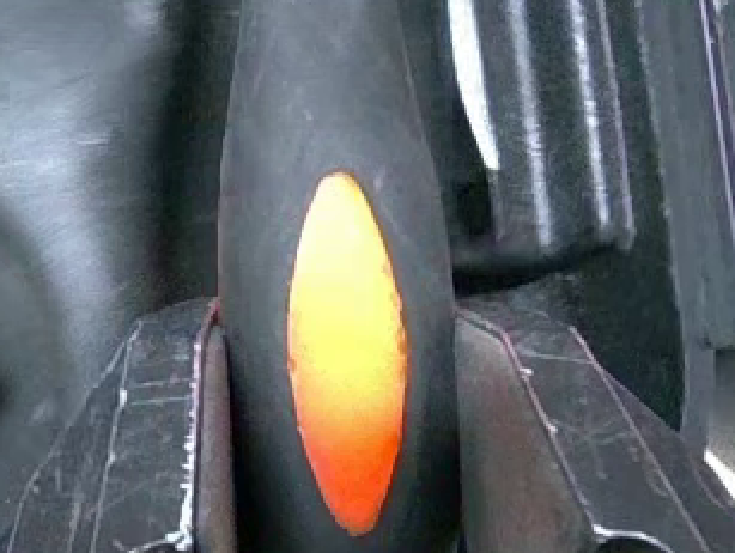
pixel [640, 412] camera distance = 7.5 centimeters
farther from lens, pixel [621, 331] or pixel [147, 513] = pixel [621, 331]
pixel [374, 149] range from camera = 8.8 centimeters
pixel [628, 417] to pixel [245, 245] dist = 3.6 centimeters
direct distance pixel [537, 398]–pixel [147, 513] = 3.3 centimeters
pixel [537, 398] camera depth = 7.7 centimeters
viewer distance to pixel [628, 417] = 7.5 centimeters
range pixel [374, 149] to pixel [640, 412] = 3.3 centimeters
